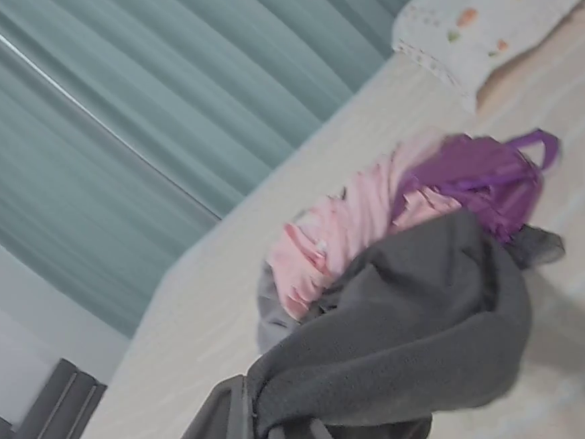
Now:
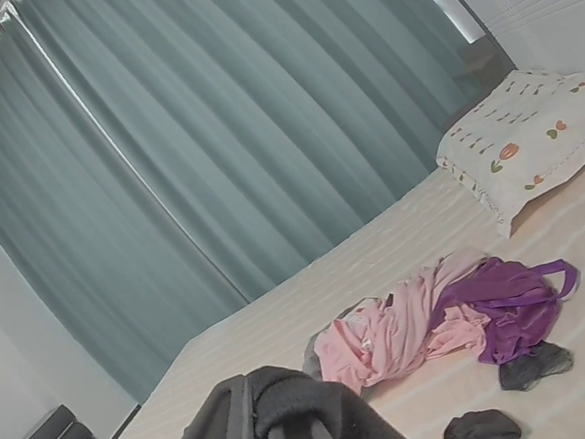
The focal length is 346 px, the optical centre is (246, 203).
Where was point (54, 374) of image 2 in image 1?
[48, 331]
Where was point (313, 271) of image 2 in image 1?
[274, 180]
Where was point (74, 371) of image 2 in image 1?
[66, 323]
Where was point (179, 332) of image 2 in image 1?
[158, 264]
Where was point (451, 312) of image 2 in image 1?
[413, 199]
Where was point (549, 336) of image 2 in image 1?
[532, 219]
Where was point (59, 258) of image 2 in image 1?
[26, 214]
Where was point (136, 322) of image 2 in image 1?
[115, 262]
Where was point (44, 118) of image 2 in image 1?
out of view
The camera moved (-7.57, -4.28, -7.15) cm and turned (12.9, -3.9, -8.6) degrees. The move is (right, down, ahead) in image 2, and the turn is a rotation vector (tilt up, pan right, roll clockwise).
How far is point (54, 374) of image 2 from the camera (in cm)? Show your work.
In image 1: (48, 331)
Lens distortion: too large to triangulate
Estimated depth ≈ 232.4 cm
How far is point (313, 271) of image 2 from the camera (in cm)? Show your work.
In image 1: (274, 180)
Lens distortion: small
With the camera's turn undone = (274, 180) rotated by (-12.9, 3.9, 8.6) degrees = (296, 265)
Shift in x = 296 − 313 = -17 px
Pixels from centre = 296 − 246 = 50 px
Depth = (focal length × move right − pixels from centre × move ahead) ÷ shift = (346 × (-7.57) − 50 × (-7.15)) ÷ (-17) = (-2619.22 − (-357.5)) ÷ (-17) = -2261.72 ÷ (-17) = 133.0 cm
